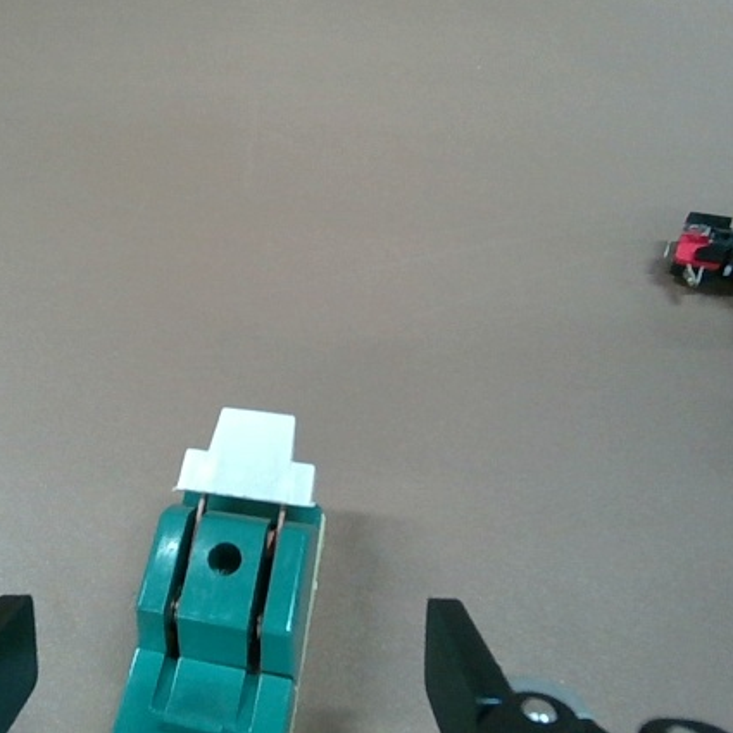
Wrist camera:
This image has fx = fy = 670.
Q: How far from the camera would you say the switch at (225, 626) is? A rough figure will do.
A: 16 cm
